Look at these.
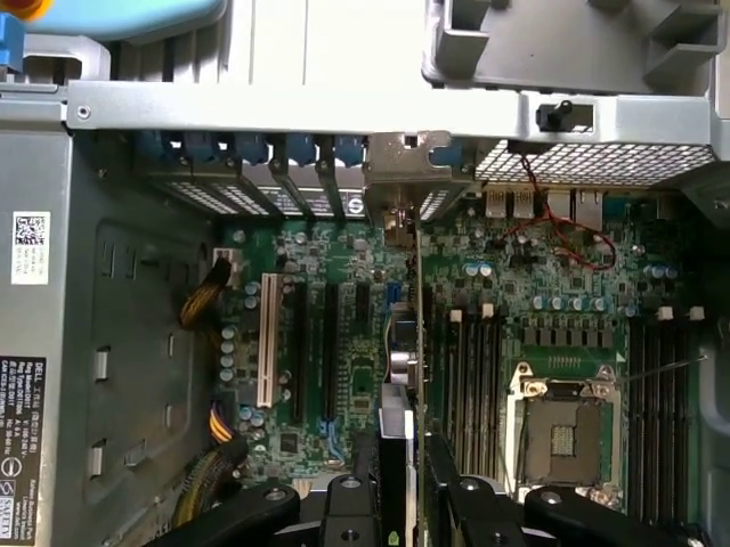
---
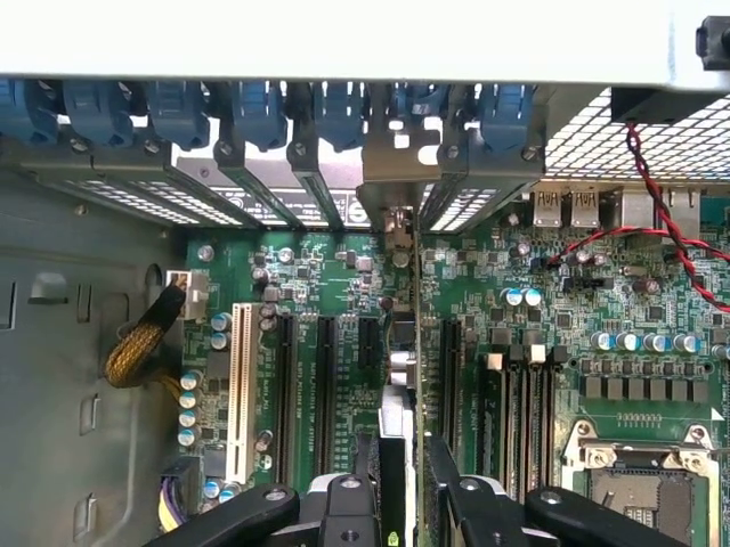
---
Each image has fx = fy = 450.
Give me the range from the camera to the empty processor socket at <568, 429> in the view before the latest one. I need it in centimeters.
The camera sees the empty processor socket at <568, 429> in the view before the latest one at a depth of 29.6 centimetres.

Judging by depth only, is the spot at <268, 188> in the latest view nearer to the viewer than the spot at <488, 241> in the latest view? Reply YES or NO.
YES.

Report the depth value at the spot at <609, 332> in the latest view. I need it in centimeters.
The estimated depth of the spot at <609, 332> in the latest view from the camera is 22.4 centimetres.

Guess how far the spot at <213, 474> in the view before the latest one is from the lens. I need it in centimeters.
Relative to the camera, the spot at <213, 474> in the view before the latest one sits at a depth of 22.5 centimetres.

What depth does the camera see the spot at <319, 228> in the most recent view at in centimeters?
Looking through the camera, the spot at <319, 228> in the most recent view is about 22.4 centimetres away.

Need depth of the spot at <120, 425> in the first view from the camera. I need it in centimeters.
Relative to the camera, the spot at <120, 425> in the first view sits at a depth of 19.4 centimetres.

